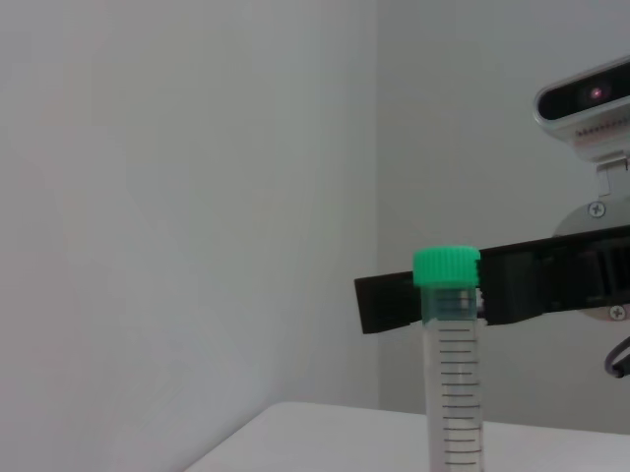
<question>Camera-wise, the surface at (170, 167) or the surface at (327, 78), which is closer?
A: the surface at (170, 167)
B: the surface at (327, 78)</question>
<answer>A</answer>
<question>I want to know how far the surface at (436, 194) is from the surface at (327, 78).
A: 27.5 centimeters
B: 15.7 centimeters</question>
<answer>A</answer>
<question>How far is the surface at (436, 194) from where the picture was taken?
A: 99.4 centimeters
B: 48.8 centimeters</question>
<answer>A</answer>
<question>What's the spatial distance between the surface at (266, 300) and the surface at (421, 85)?
A: 131.3 centimeters
B: 80.0 centimeters
C: 48.7 centimeters
D: 29.7 centimeters</question>
<answer>C</answer>
